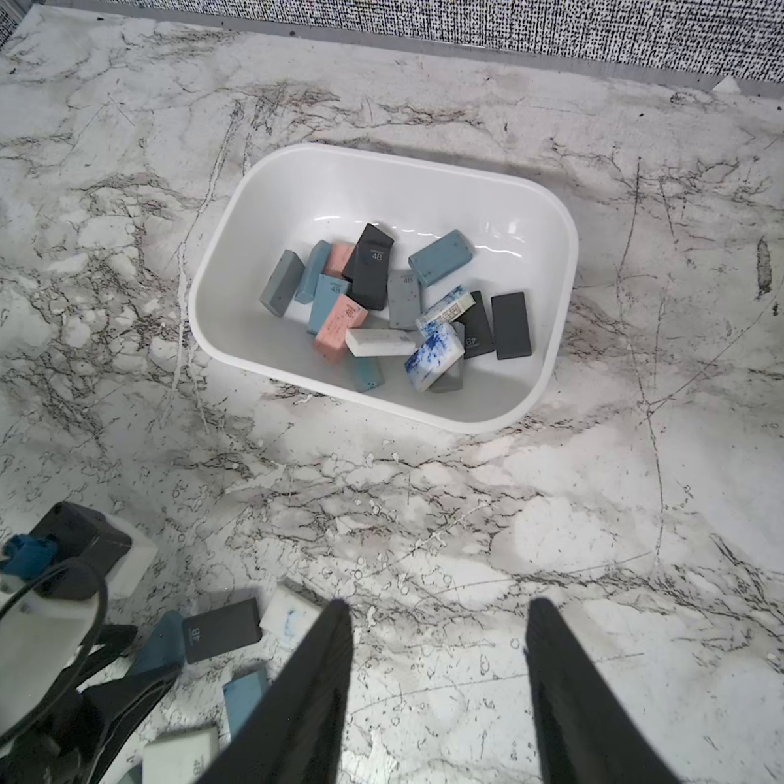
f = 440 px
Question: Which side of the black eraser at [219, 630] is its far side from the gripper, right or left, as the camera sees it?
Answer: Left

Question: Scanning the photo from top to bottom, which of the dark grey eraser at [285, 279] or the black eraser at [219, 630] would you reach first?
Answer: The dark grey eraser

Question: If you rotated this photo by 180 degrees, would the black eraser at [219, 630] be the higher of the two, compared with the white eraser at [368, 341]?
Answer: Yes

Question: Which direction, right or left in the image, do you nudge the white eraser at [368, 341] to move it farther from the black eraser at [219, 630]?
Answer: Right

